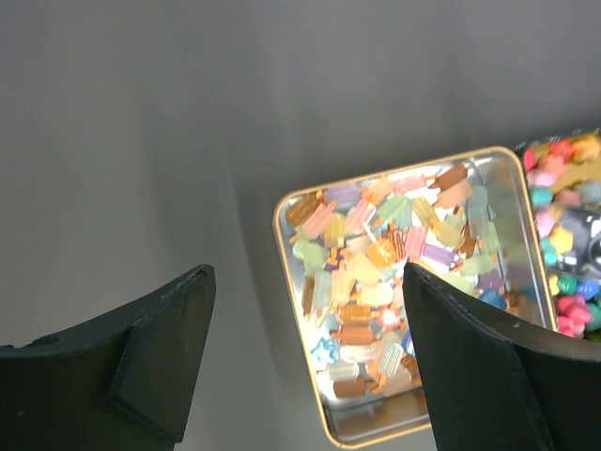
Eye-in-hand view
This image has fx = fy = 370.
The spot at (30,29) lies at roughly 28 centimeters from the camera.
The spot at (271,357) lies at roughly 30 centimeters from the camera.
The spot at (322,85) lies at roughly 30 centimeters from the camera.
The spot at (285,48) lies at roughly 30 centimeters from the camera.
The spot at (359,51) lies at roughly 31 centimeters from the camera.
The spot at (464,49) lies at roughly 32 centimeters from the camera.
